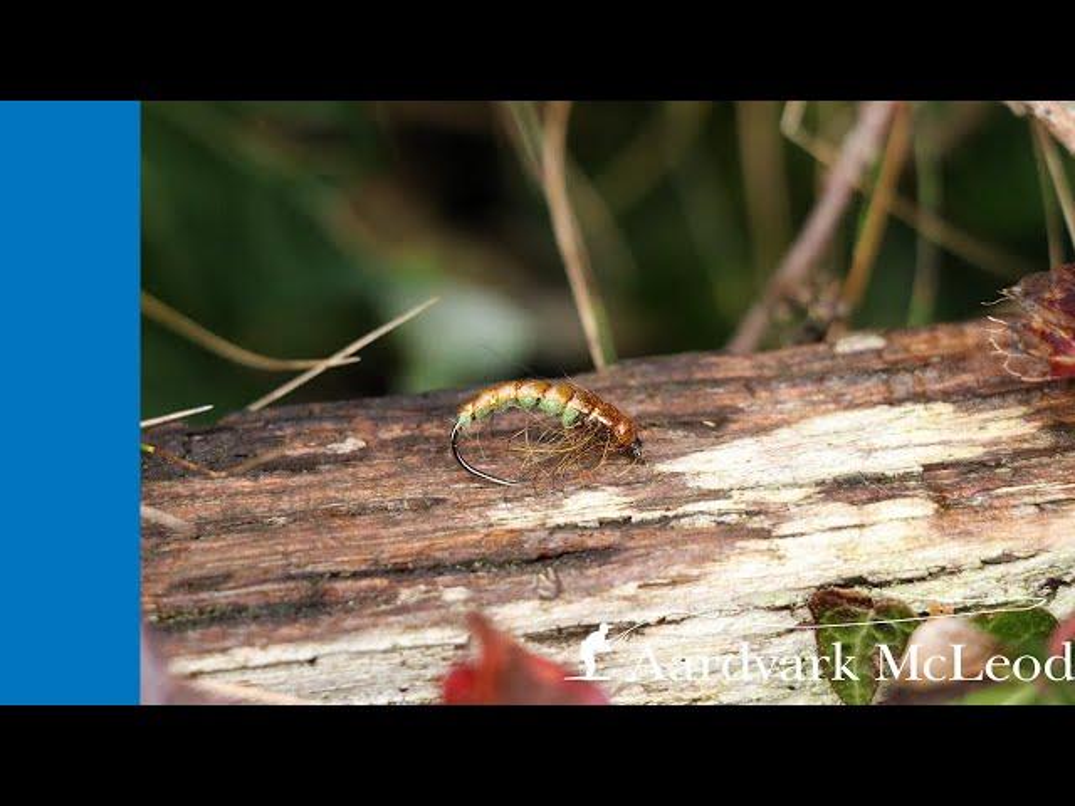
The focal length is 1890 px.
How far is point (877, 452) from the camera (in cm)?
15.3
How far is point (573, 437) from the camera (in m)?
0.156
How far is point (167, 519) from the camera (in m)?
0.148
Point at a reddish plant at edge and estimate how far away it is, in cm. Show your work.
Pixel: (513, 675)
Opposite edges: (456, 665), (607, 697)
Size in the image = √((607 − 456)² + (697 − 665)²) = 154 px
Physical size ≈ 1.1 cm
Depth = focal length × physical size ÷ size in the image = 1890 × 1.1 ÷ 154 = 13.5 cm
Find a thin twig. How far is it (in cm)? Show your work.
Pixel: (571, 232)
Opposite edges: (548, 104), (602, 366)
Size in the image = √((602 − 548)² + (366 − 104)²) = 268 px
Physical size ≈ 2.7 cm
Depth = focal length × physical size ÷ size in the image = 1890 × 2.7 ÷ 268 = 19.0 cm
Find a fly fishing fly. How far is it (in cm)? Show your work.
Pixel: (563, 430)
Opposite edges: (456, 417), (637, 430)
Size in the image = √((637 − 456)² + (430 − 417)²) = 181 px
Physical size ≈ 1.5 cm
Depth = focal length × physical size ÷ size in the image = 1890 × 1.5 ÷ 181 = 15.7 cm
